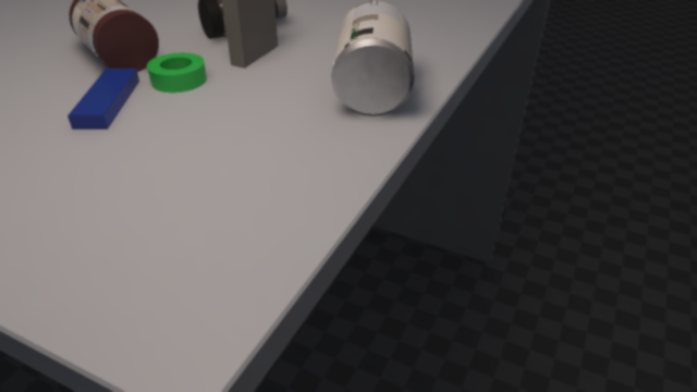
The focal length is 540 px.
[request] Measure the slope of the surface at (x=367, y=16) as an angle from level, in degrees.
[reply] 11
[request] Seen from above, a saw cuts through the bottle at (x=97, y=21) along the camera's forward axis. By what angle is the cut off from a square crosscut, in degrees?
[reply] 53
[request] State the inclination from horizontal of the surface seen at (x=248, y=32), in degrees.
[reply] 90
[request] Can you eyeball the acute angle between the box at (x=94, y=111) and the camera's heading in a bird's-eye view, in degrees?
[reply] 1
